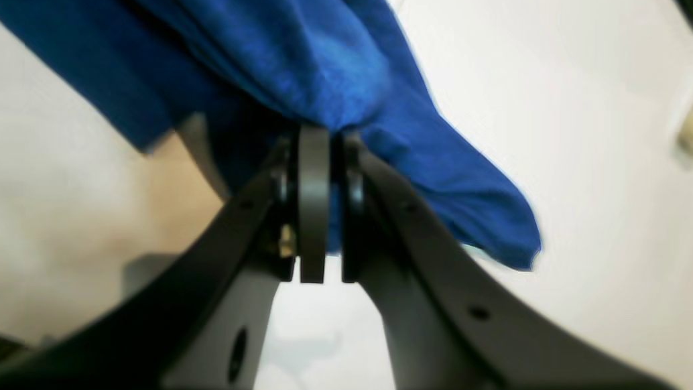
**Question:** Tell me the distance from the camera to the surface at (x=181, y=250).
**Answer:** ~0.226 meters

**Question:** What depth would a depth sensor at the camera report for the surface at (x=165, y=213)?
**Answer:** ~0.222 meters

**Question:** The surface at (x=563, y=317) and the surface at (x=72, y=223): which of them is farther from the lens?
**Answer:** the surface at (x=563, y=317)

